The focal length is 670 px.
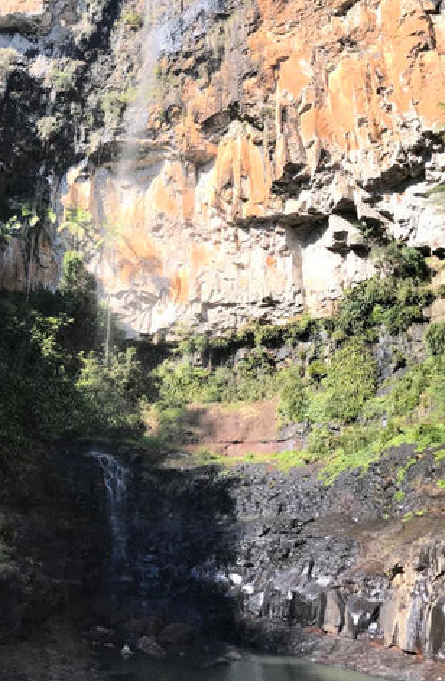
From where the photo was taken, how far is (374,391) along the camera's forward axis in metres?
21.3

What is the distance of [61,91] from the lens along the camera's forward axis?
28.5m

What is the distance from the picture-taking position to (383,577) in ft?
44.5

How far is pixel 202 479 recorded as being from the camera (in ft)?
63.9

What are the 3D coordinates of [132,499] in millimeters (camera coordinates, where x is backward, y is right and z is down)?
(-20015, -2646, 4520)

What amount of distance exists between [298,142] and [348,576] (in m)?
14.2

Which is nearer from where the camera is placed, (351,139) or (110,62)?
(351,139)

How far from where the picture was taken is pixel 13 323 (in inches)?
1014

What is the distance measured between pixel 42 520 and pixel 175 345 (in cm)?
1107

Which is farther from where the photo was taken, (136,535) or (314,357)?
(314,357)

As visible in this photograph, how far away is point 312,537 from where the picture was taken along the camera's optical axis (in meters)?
15.9

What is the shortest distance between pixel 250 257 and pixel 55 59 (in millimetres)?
13609

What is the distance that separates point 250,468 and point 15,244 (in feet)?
48.4

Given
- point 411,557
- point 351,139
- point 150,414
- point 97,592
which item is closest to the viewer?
point 411,557

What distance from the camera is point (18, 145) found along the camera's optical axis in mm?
28401

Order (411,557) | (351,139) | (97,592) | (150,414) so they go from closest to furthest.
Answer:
(411,557), (97,592), (351,139), (150,414)

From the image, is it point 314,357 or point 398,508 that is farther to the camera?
point 314,357

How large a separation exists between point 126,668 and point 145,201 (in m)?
19.5

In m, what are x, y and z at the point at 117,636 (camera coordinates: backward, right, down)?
(-14.28, -2.15, 5.87)

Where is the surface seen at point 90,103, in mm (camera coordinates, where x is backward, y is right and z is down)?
(-28513, -5888, -10613)

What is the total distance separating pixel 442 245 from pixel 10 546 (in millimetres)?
14841

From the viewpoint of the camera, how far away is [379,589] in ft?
44.3

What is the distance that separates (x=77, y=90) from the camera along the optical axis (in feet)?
94.2
